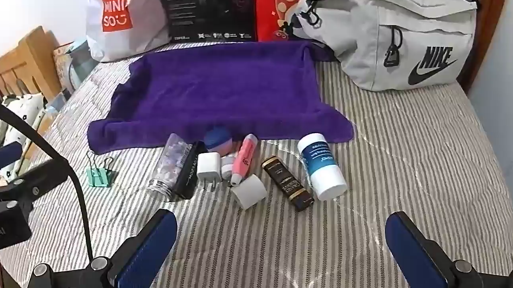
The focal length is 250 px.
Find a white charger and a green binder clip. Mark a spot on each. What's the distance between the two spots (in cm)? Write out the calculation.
White charger: at (209, 162), depth ≈ 28.1 cm
Green binder clip: at (98, 176), depth ≈ 27.4 cm
Gap in the image plane ≈ 17.6 cm
Depth gap = 28.1 − 27.4 = 0.7 cm
Total distance = √(gap in the image plane² + depth gap²) = √(17.6² + 0.7²) = 17.6 cm
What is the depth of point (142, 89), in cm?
39.5
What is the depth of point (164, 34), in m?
0.500
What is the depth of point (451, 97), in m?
0.409
